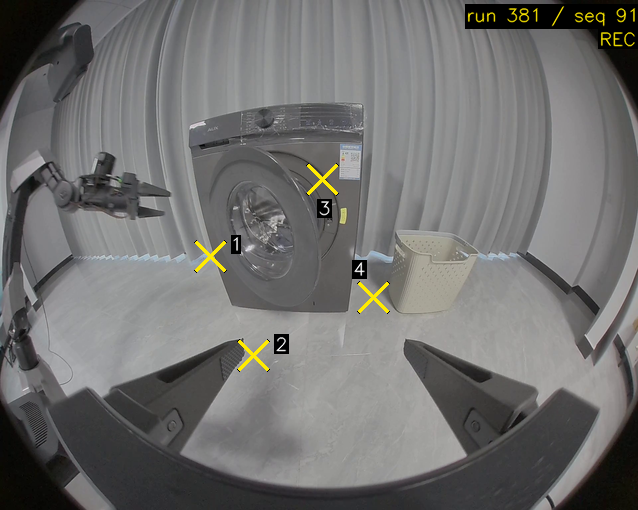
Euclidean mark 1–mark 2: 984 millimeters.
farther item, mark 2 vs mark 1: Mark 1.
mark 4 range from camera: 904 millimeters.
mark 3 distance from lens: 522 millimeters.
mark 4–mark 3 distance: 672 millimeters.
